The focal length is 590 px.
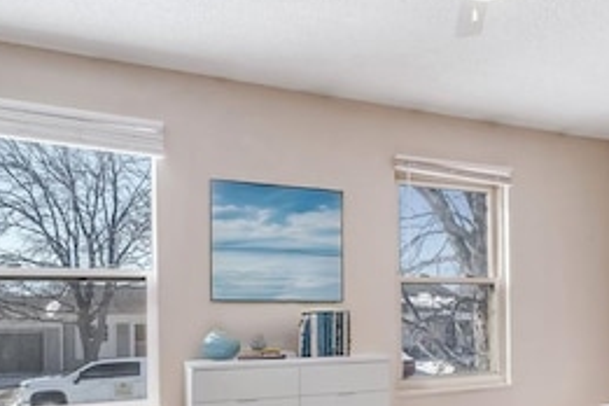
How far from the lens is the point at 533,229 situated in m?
4.49

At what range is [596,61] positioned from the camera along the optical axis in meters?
3.41

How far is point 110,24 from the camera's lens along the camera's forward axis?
11.2ft

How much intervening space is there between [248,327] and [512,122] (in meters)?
2.53

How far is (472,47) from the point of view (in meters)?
3.37

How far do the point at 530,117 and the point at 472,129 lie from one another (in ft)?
1.46

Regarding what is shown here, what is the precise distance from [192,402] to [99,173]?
4.81 ft

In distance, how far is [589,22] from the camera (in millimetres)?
2992

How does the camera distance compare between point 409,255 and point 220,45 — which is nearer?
point 220,45

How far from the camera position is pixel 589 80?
3667mm

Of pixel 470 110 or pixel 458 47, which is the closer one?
pixel 458 47

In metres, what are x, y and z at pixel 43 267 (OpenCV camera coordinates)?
(-1.42, 0.40, 3.64)

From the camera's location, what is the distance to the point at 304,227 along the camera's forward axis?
3999 mm

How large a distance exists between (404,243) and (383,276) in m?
0.33

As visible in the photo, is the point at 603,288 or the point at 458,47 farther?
the point at 603,288

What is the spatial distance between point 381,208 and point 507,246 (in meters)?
1.08

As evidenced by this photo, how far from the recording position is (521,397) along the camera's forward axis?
4.22 m

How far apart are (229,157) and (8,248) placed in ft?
4.34

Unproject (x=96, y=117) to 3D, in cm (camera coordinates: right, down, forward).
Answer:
(-111, -43, 376)

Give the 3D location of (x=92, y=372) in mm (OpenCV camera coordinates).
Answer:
(-1203, 1019, 3616)

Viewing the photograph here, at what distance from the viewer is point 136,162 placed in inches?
153
